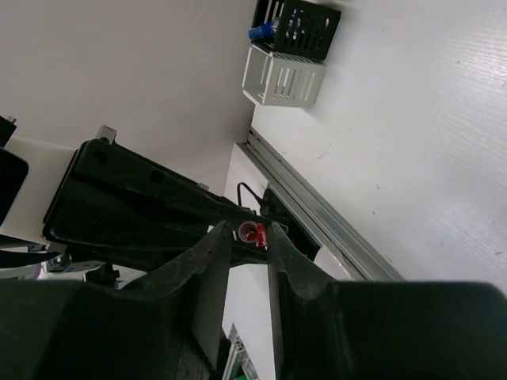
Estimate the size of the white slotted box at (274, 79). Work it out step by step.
Real size ≈ 13.0 cm
Edges: (244, 72), (317, 89)
Apparent size = √((317 - 244)² + (89 - 72)²) = 75 px
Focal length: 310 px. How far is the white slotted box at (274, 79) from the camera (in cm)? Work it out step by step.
Distance from the camera = focal length · real size / apparent size = 310 · 13.0 / 75 = 53.7 cm
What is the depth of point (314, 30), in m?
0.48
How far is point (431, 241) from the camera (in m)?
0.38
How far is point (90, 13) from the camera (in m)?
0.54
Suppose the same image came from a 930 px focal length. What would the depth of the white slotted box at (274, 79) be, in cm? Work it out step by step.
Distance from the camera = focal length · real size / apparent size = 930 · 13.0 / 75 = 161.2 cm
